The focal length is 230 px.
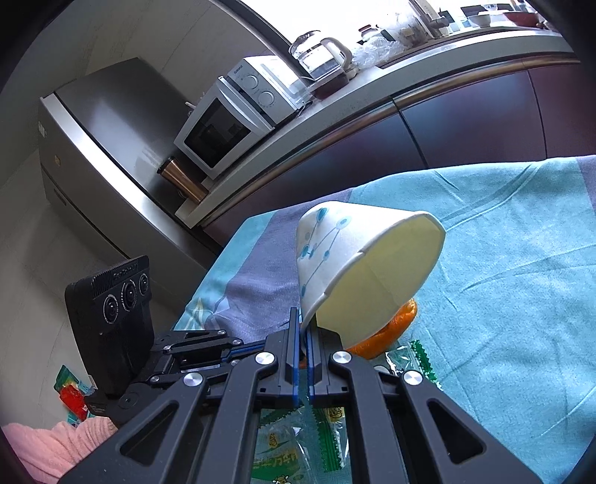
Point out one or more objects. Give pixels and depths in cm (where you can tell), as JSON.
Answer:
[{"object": "kettle", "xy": [324, 60]}, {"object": "microwave", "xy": [230, 119], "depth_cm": 60.1}, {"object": "fridge", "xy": [97, 123]}, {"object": "peel", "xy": [395, 327], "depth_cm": 11.8}]

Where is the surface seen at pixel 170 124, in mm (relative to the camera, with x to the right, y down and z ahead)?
(-583, -599, 781)

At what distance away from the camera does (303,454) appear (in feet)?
0.338

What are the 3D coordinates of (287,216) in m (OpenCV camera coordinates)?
(-0.018, -0.062, 0.335)

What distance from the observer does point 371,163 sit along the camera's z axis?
0.437m

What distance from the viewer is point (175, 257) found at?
0.786 metres

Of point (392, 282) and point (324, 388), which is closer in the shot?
point (324, 388)

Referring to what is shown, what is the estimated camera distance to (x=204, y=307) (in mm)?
336

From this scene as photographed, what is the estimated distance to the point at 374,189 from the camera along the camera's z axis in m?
0.221

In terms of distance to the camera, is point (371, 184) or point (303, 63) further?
point (303, 63)

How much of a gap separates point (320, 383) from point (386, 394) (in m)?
0.022

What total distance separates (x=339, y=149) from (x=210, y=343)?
0.430m

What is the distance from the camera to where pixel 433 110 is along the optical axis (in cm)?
30.7

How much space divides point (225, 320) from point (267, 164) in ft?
1.254

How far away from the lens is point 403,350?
11.6 centimetres

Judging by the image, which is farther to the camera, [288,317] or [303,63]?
[303,63]

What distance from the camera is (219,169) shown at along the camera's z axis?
2.536 ft

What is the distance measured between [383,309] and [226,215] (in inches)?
25.09
